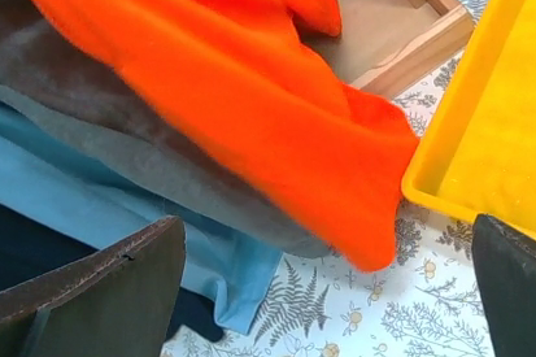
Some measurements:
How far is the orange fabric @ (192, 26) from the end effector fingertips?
23.0 centimeters
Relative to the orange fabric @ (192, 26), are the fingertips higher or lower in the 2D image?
lower
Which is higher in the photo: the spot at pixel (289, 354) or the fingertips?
the fingertips
